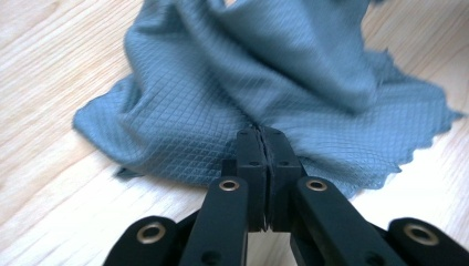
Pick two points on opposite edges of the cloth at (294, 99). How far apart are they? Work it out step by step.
Actual size ≈ 16.1 cm
Edges: (94, 99), (445, 99)
Size in pixels = 445 − 94 = 351 px
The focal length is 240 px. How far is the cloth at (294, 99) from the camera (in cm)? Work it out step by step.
Distance = focal length × actual size / size in pixels = 240 × 16.1 / 351 = 11.0 cm
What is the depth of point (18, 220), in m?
0.11
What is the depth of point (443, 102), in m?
0.11
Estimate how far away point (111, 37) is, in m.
0.15
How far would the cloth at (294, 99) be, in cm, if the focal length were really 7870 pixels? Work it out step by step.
Distance = focal length × actual size / size in pixels = 7870 × 16.1 / 351 = 361.0 cm
